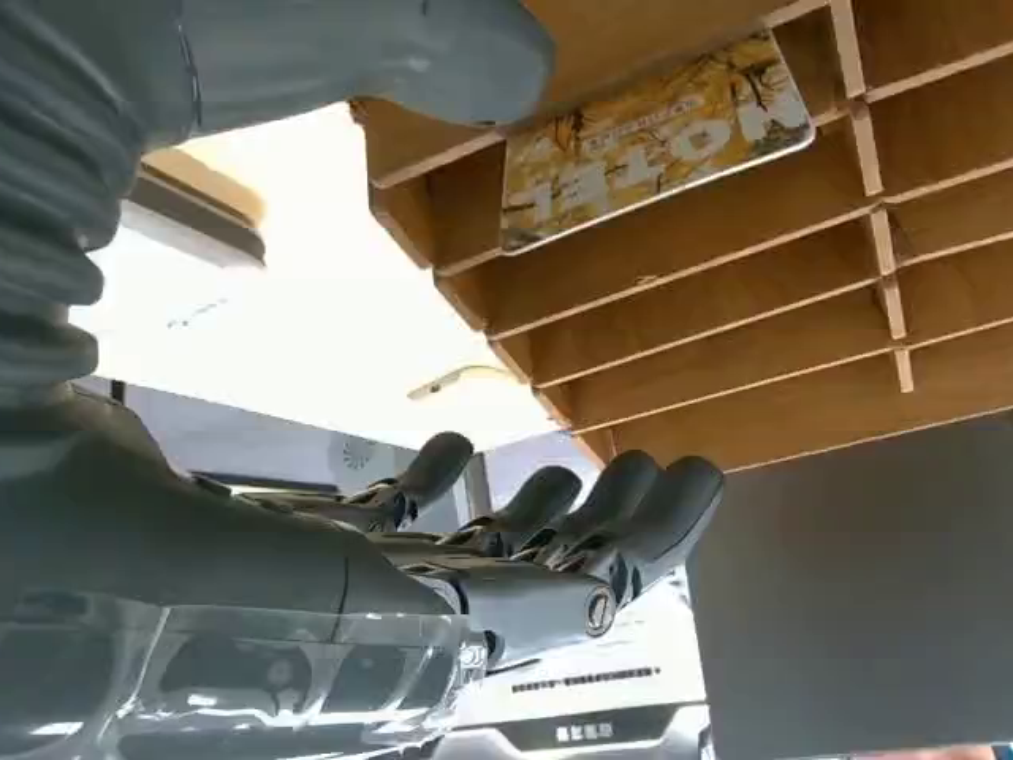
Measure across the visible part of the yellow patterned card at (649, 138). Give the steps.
Physical size ≈ 5.4 cm
Opposite edges: (502, 194), (797, 83)
Size in the image = √((797 - 502)² + (194 - 83)²) = 315 px
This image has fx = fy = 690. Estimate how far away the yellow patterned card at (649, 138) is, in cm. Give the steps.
Depth = focal length × physical size / size in the image = 690 × 5.4 / 315 = 11.8 cm
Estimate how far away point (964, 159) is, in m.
0.15
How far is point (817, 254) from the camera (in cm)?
18.2
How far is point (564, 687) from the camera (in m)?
5.85
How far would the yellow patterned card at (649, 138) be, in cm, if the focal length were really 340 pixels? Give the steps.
Depth = focal length × physical size / size in the image = 340 × 5.4 / 315 = 5.8 cm
